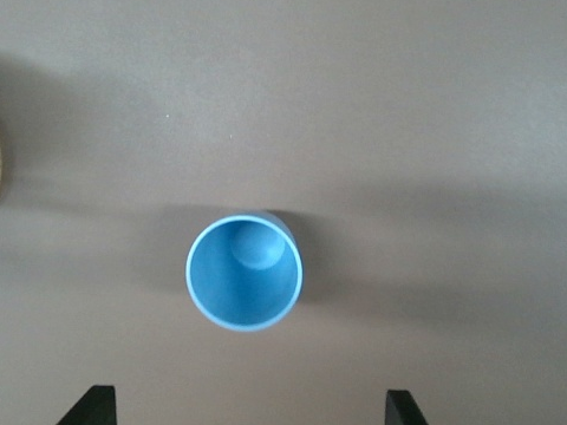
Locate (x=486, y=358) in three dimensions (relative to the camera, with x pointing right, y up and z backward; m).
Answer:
(0.189, -0.136, -0.419)

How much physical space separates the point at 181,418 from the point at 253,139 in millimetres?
279

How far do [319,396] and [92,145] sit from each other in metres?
0.311

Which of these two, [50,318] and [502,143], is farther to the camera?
[50,318]

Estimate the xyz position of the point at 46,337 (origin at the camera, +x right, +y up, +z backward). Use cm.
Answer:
(-22.8, -12.0, -42.9)

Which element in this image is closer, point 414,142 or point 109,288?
point 414,142

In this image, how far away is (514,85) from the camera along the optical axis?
384 millimetres

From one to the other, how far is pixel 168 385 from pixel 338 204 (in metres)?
0.239

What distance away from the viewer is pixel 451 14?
1.238 feet

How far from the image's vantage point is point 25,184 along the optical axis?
1.339 ft

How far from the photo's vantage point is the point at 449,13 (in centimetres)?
37.7

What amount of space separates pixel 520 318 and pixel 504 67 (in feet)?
0.721

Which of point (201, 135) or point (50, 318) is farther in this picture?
point (50, 318)

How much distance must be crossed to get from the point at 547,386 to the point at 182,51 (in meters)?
0.449

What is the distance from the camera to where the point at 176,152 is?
0.400 metres

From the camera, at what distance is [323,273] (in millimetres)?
413

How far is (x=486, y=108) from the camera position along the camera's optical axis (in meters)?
0.387

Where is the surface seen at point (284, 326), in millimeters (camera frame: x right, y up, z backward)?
(0, -106, -421)

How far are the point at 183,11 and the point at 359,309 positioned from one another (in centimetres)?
29.8

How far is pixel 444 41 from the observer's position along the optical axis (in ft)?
1.248

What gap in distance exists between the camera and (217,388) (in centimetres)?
43.2
